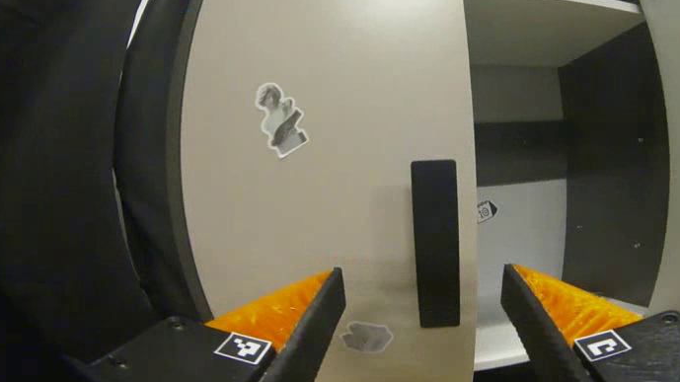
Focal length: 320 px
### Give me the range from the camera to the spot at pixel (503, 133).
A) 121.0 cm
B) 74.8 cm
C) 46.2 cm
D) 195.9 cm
C

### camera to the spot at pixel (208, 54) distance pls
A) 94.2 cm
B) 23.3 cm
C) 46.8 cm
B

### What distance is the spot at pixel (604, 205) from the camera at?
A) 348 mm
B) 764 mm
A

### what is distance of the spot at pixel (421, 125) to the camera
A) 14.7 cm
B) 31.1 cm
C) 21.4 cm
C

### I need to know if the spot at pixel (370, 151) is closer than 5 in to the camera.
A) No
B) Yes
A

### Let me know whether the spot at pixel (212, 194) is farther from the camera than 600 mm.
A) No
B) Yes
A

